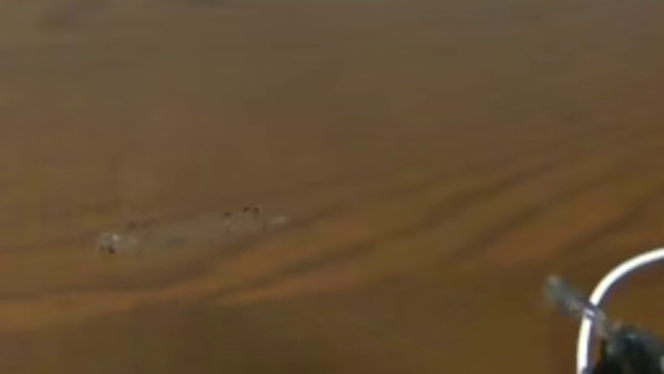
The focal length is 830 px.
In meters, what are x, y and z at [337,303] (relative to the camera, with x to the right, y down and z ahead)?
(0.000, 0.044, 0.329)

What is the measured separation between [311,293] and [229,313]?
33mm

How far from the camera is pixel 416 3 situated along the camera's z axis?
532 millimetres

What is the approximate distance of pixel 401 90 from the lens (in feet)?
1.47

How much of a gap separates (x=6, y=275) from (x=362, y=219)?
15.1 cm

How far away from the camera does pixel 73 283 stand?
1.058 ft

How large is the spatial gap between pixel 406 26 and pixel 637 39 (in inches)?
4.96

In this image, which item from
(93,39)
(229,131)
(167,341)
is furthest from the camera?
(93,39)

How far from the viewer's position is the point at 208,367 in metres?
0.30

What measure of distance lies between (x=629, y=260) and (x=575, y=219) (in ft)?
0.09

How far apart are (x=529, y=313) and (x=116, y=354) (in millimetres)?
153

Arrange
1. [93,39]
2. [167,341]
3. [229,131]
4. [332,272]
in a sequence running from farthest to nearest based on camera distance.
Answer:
[93,39] > [229,131] > [332,272] > [167,341]

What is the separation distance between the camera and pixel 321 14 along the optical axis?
20.23 inches

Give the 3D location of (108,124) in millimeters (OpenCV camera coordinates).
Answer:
(-112, -31, 408)

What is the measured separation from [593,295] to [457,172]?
0.08 meters

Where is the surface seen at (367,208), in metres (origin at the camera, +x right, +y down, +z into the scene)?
(0.014, 0.009, 0.374)

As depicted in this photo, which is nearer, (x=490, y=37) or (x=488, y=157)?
(x=488, y=157)

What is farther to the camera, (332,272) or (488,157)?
(488,157)

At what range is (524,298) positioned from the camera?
0.34 meters

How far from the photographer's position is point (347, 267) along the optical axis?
344 mm

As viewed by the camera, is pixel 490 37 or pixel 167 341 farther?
pixel 490 37

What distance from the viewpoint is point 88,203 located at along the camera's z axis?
35.9cm

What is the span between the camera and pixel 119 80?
0.44 meters
